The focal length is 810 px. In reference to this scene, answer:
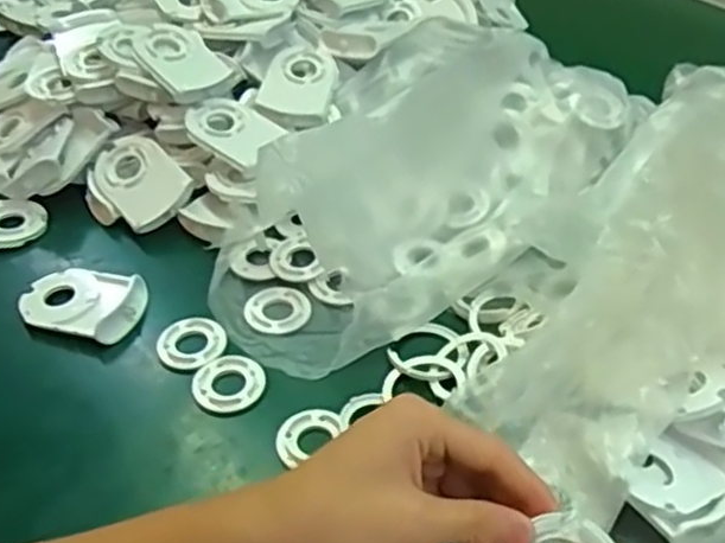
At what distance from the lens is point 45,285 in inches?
22.42

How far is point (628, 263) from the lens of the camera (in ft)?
1.466

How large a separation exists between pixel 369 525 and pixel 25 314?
0.320 metres

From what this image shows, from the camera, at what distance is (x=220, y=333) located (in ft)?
1.768

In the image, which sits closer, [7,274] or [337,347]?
[337,347]

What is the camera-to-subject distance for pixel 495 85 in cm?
66.7

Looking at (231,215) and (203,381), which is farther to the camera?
(231,215)

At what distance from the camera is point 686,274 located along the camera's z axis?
42.9 centimetres

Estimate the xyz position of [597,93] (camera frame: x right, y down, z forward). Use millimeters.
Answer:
(185, -141, 644)

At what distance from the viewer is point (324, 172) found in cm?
59.0

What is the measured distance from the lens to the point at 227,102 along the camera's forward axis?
2.130 ft

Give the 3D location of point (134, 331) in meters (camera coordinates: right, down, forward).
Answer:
(-0.155, 0.041, 0.549)

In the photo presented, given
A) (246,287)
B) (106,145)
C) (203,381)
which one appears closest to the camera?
(203,381)

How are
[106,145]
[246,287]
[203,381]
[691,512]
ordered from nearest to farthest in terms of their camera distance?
[691,512] → [203,381] → [246,287] → [106,145]

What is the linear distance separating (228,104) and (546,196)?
259 mm

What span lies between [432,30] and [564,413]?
15.41 inches

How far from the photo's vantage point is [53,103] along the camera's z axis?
0.668 metres

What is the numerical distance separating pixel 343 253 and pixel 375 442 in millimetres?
246

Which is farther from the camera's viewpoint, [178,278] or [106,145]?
[106,145]

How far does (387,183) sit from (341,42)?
163 mm

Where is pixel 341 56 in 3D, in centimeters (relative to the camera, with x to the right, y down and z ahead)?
(-1.8, -18.2, 68.8)

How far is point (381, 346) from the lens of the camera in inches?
20.55

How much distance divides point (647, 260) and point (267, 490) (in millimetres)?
231
